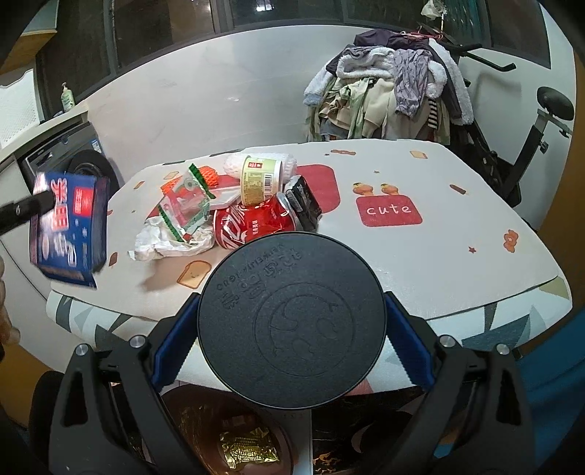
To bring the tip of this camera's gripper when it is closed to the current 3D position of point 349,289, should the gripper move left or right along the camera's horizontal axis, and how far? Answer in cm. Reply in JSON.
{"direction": "right", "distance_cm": 2.5}

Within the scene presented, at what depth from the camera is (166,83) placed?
2.814ft

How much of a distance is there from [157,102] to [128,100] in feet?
0.646

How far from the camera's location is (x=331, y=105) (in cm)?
82.2

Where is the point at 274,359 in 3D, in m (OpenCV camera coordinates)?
(-0.007, 0.052, 0.083)

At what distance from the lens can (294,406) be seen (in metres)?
0.071

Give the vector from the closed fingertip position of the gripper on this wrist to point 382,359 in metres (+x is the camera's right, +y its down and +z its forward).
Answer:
(0.079, 0.076, 0.038)

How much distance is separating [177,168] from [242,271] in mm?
604

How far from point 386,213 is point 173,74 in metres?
1.237

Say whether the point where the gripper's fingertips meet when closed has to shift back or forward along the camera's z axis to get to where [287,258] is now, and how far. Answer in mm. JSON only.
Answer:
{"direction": "back", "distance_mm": 19}

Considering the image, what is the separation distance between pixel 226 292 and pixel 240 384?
0.044 meters

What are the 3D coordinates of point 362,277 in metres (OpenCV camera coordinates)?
(0.033, 0.021, 0.102)

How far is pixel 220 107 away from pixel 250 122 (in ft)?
0.626

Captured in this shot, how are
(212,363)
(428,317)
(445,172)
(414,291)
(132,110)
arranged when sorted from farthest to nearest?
(132,110) > (445,172) > (414,291) > (428,317) > (212,363)

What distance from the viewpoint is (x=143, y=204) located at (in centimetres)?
44.3

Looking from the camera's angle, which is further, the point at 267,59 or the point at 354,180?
the point at 267,59

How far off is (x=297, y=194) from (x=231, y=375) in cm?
22.1

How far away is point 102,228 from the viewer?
146 millimetres

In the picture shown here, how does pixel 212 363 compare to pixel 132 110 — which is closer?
pixel 212 363

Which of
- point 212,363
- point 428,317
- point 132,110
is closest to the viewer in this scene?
point 212,363

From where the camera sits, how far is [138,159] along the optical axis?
1.080m

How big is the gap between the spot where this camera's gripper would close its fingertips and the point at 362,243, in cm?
16.7

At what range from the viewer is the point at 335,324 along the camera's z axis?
0.090m

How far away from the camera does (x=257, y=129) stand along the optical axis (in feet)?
3.786

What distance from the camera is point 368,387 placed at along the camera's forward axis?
15.5 cm

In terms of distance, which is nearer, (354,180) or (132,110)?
(354,180)

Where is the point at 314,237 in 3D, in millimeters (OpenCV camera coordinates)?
(11, 2, 116)
